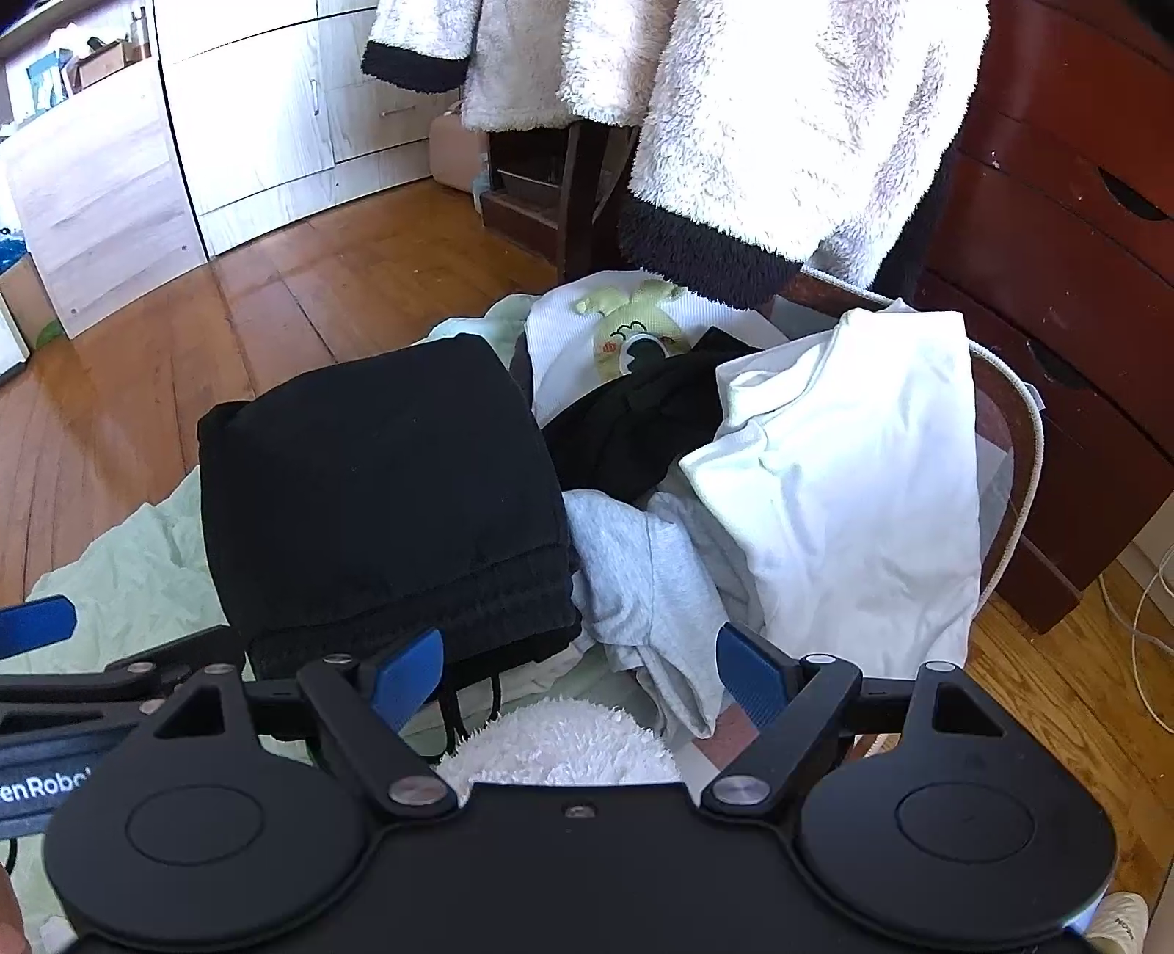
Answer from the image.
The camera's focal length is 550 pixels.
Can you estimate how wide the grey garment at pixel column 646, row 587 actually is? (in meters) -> It measures about 0.097 meters.
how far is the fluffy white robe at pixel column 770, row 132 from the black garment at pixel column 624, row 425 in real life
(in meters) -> roughly 0.250 meters
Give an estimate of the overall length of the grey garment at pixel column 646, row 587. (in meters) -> It comes to about 0.200 meters.
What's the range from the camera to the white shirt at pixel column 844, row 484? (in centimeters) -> It's 35.0 centimeters away.
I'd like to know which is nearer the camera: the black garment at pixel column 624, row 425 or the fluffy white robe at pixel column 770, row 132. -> Closer: the fluffy white robe
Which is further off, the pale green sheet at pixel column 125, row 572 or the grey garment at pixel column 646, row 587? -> The pale green sheet is farther.
